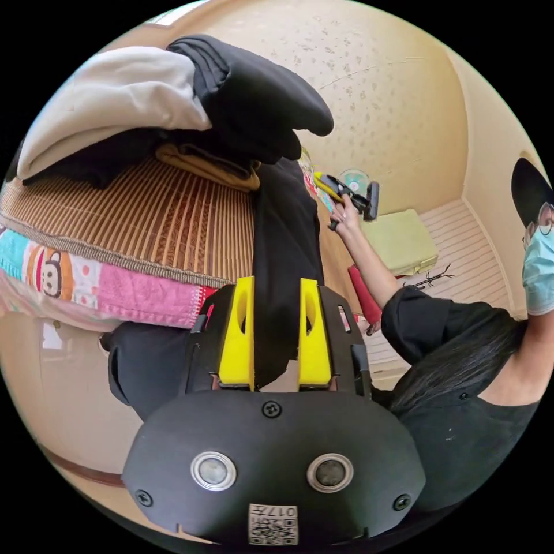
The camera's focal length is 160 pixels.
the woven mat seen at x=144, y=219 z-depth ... 157 mm
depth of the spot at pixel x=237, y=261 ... 258 mm
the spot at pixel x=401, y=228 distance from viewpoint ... 2084 mm
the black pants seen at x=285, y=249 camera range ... 363 mm
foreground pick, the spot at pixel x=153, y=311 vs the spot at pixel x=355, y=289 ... the spot at pixel x=153, y=311
